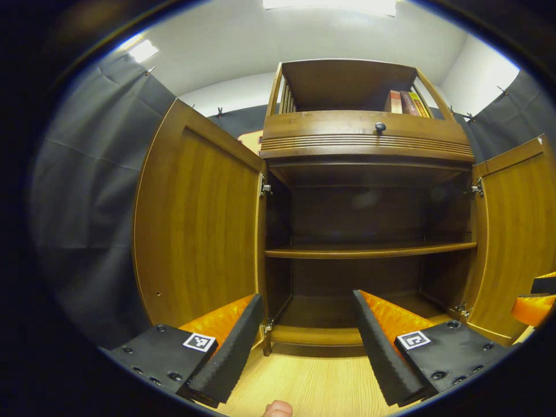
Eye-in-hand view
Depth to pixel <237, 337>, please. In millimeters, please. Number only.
82
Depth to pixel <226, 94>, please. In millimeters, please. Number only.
1672
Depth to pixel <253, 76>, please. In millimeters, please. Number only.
1626
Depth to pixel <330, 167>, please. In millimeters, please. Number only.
417
